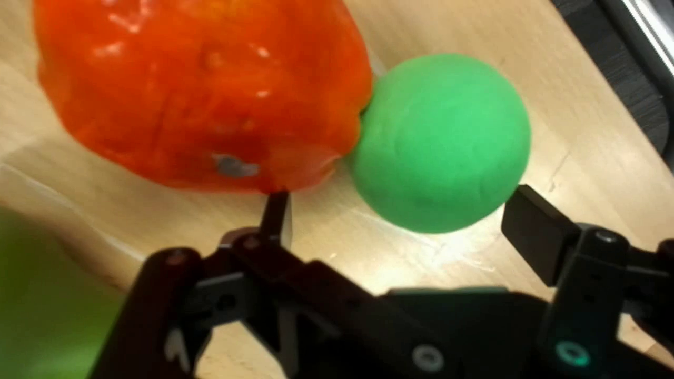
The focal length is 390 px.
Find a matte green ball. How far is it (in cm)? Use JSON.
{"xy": [442, 141], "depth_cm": 11.7}
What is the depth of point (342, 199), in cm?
16.6
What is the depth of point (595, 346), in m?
0.069
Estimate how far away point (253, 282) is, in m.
0.105
